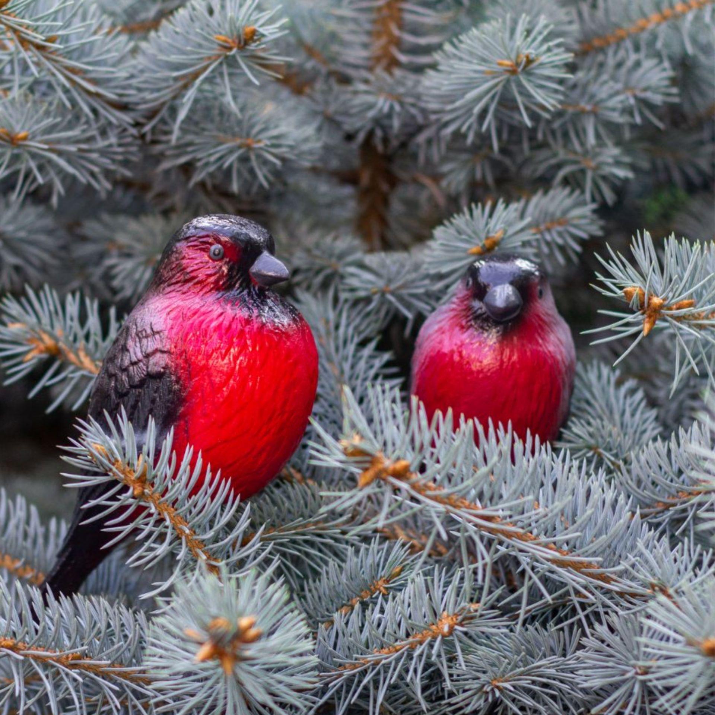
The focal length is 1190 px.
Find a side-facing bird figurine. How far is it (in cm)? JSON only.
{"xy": [205, 369], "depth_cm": 44.6}
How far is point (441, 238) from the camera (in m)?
0.532
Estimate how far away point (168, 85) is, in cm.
51.8
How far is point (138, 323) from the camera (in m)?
0.461
